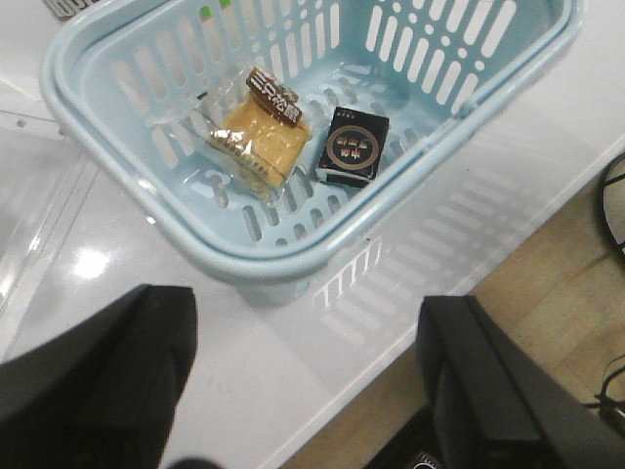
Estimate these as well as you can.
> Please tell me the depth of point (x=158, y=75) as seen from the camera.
364 mm from the camera.
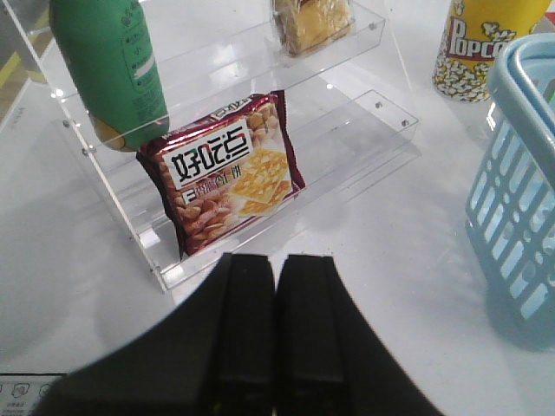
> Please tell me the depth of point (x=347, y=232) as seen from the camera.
446 mm from the camera.
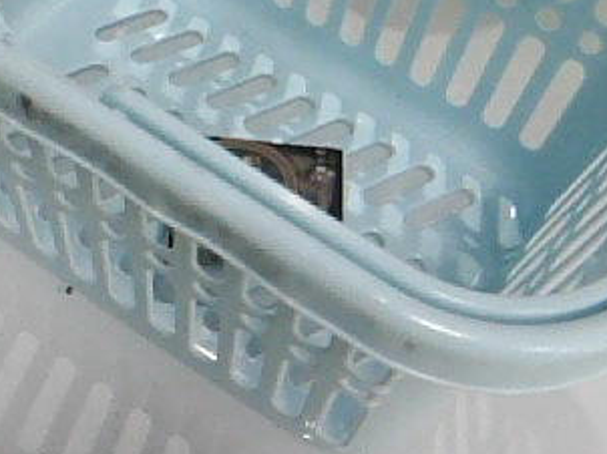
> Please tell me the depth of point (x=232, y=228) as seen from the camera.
228 mm from the camera.
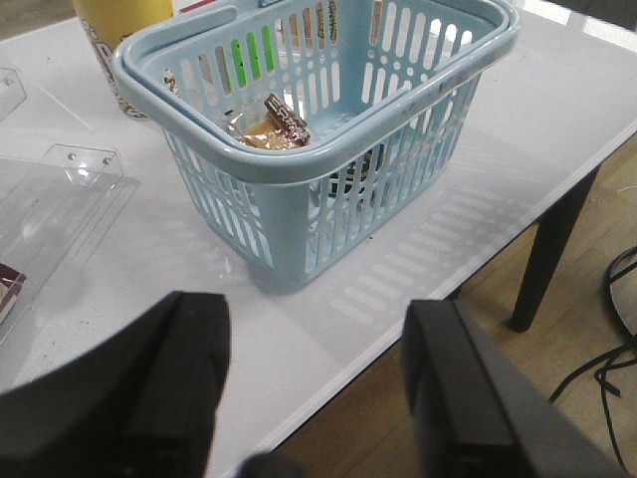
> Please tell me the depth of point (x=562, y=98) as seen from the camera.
665 mm from the camera.
